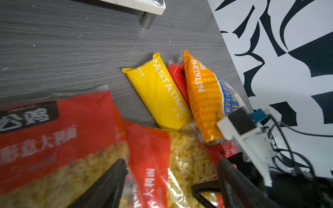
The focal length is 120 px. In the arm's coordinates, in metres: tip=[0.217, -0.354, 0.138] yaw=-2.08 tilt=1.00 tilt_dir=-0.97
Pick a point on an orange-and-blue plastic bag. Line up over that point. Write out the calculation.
Orange-and-blue plastic bag: pixel (203, 93)
Going straight down, the gripper lands at: (137, 160)
Offset right in the image ≈ 0.109 m
Offset up in the image ≈ 0.107 m
Image right, in the arm's axes = (cos(yaw), sin(yaw)) = (cos(-2.08), sin(-2.08)) = (-0.487, -0.873)
Image up, in the arm's axes = (-sin(yaw), cos(yaw)) = (0.873, -0.487)
Move = offset right × image right + offset up × image up = 0.109 × (-0.487, -0.873) + 0.107 × (0.873, -0.487) = (0.040, -0.147) m
Target = tip + move = (0.217, -0.354) + (0.040, -0.147) = (0.257, -0.501) m
Length of the move = √(0.040² + (-0.147)²) = 0.152 m
Lined up before the move (within 0.02 m)? 0.152 ≥ 0.02, so no
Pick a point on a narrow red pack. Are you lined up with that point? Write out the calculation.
Narrow red pack: pixel (177, 77)
Going straight down, the gripper lands at: (137, 160)
Offset right in the image ≈ 0.081 m
Offset up in the image ≈ 0.154 m
Image right, in the arm's axes = (cos(yaw), sin(yaw)) = (cos(-2.08), sin(-2.08)) = (-0.487, -0.873)
Image up, in the arm's axes = (-sin(yaw), cos(yaw)) = (0.873, -0.487)
Move = offset right × image right + offset up × image up = 0.081 × (-0.487, -0.873) + 0.154 × (0.873, -0.487) = (0.095, -0.146) m
Target = tip + move = (0.217, -0.354) + (0.095, -0.146) = (0.312, -0.500) m
Length of the move = √(0.095² + (-0.146)²) = 0.174 m
Lined up (within 0.02 m)? 0.174 ≥ 0.02, so no
